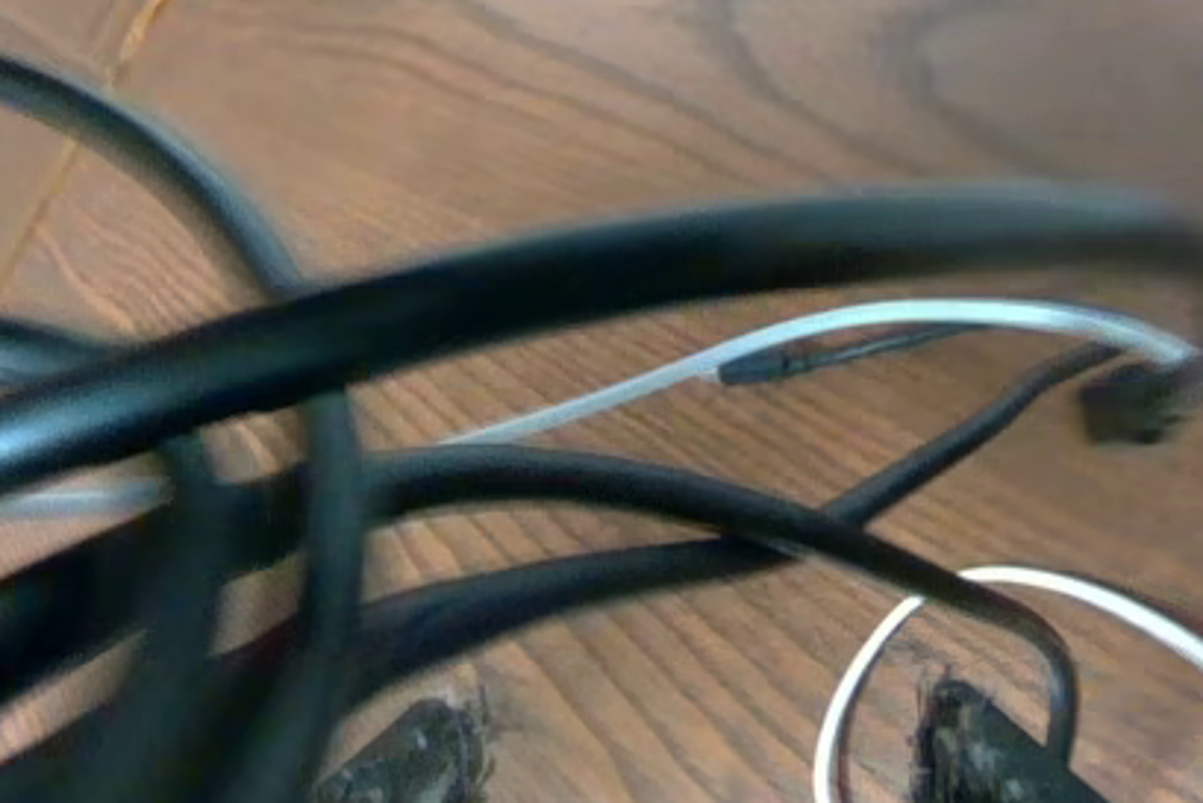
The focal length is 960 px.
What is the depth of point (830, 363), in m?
0.28
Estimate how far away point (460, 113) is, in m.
0.42
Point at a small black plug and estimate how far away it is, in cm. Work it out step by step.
Position in the image: (1127, 401)
Endpoints: (1130, 366), (1130, 442)
Size in pixels = 442 − 366 = 76 px
Real size ≈ 1.9 cm
Distance from the camera = focal length × real size / size in pixels = 960 × 1.9 / 76 = 24.0 cm
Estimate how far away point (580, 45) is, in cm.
39.2
